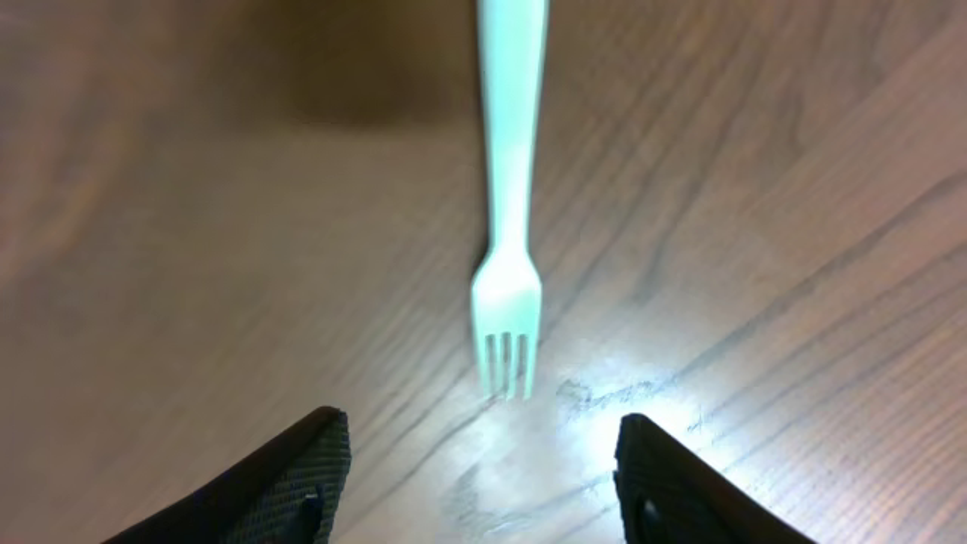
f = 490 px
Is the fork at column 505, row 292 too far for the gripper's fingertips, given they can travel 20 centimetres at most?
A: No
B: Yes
A: No

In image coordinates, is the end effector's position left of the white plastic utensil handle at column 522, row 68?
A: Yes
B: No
A: Yes

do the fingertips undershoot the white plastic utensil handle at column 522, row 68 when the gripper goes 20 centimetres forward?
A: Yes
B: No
B: No

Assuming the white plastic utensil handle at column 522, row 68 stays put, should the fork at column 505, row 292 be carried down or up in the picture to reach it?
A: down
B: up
B: up

